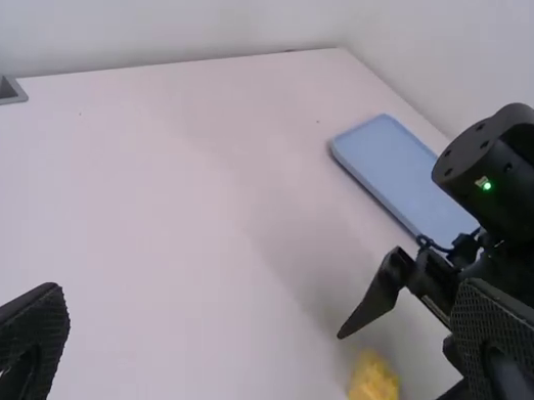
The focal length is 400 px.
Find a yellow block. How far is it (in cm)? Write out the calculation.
Location: (373, 378)
Opposite edges: (351, 374), (396, 374)
Size in the image = 396 − 351 = 45 px
Physical size ≈ 3.8 cm
Depth = focal length × physical size ÷ size in the image = 400 × 3.8 ÷ 45 = 33.8 cm
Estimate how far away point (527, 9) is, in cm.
71.5
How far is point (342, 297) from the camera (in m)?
0.39
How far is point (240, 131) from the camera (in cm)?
50.0
